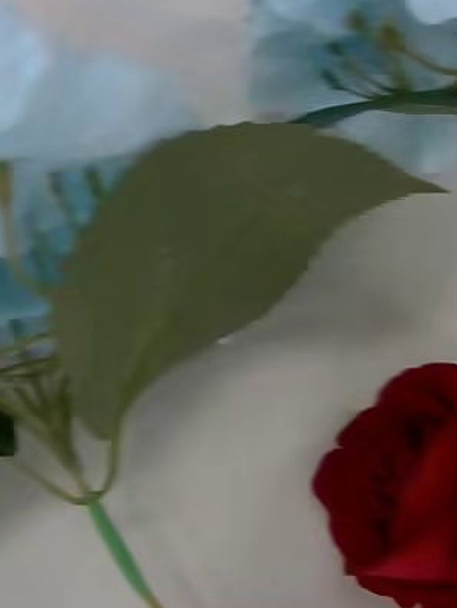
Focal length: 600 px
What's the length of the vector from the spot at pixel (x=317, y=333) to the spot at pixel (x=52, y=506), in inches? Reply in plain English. Somewhere around 4.3 inches.
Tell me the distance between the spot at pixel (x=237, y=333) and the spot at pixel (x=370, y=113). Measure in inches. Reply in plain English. Estimated: 4.2 inches.
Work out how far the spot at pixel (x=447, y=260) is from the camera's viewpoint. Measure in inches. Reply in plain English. 9.5 inches.
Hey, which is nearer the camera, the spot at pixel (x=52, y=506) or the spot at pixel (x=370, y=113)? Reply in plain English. The spot at pixel (x=52, y=506) is nearer the lens.
